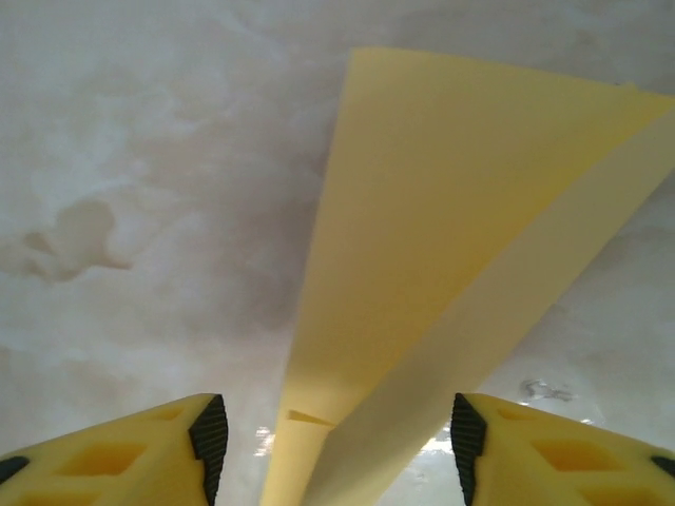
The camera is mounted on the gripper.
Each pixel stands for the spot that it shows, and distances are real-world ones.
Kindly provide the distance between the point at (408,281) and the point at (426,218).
approx 0.8 inches
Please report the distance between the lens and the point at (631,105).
Close to 4.3 inches.
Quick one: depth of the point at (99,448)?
2.8 inches from the camera.
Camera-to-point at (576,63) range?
Roughly 4.4 inches from the viewpoint.
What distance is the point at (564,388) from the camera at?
Approximately 4.7 inches.
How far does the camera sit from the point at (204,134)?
Estimated at 5.3 inches.
